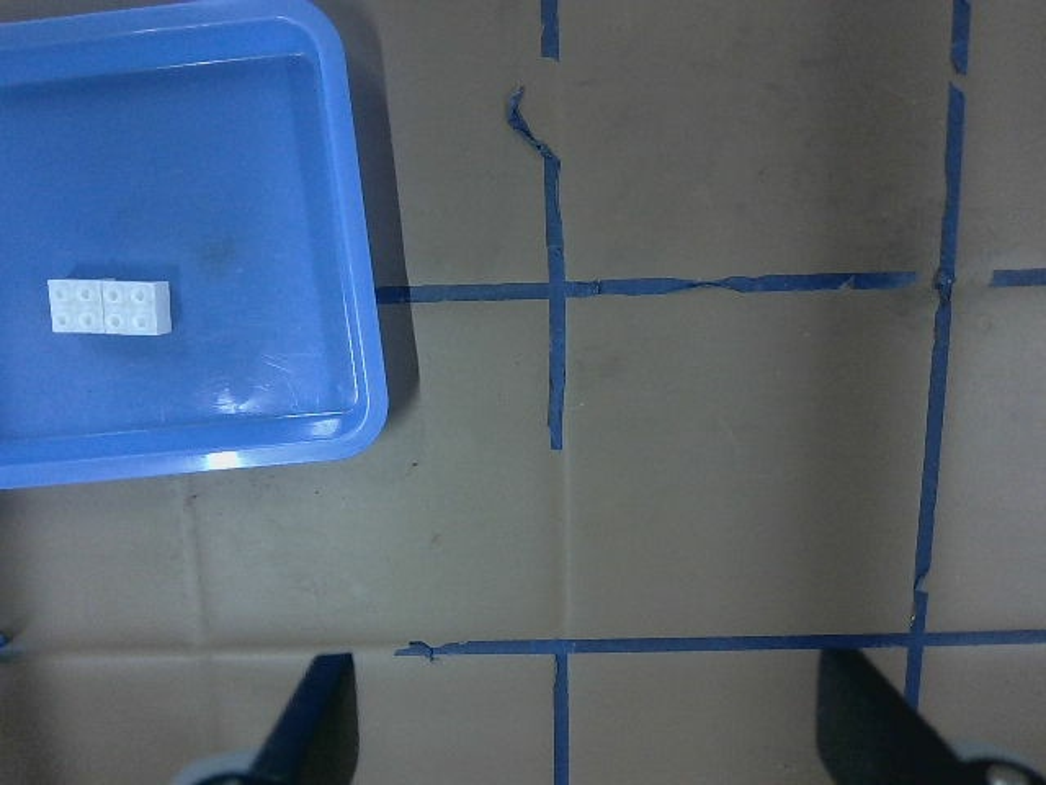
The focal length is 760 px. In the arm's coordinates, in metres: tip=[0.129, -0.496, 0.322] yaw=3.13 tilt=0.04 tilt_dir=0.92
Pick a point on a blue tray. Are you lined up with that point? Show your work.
Blue tray: pixel (180, 146)
Where the gripper would land: (560, 417)
Offset right in the picture ≈ -0.228 m
Offset up in the picture ≈ 0.171 m
Picture right, in the arm's axes = (cos(yaw), sin(yaw)) = (cos(3.13), sin(3.13)) = (-1.000, 0.012)
Picture up, in the arm's axes = (-sin(yaw), cos(yaw)) = (-0.012, -1.000)
Move = offset right · picture right + offset up · picture up = -0.228 · (-1.000, 0.012) + 0.171 · (-0.012, -1.000) = (0.226, -0.174) m
New position = tip + move = (0.129, -0.496) + (0.226, -0.174) = (0.355, -0.670) m
Distance to move = √(0.226² + (-0.174)²) = 0.285 m
Lined up (within 0.02 m)? 0.285 ≥ 0.02, so no
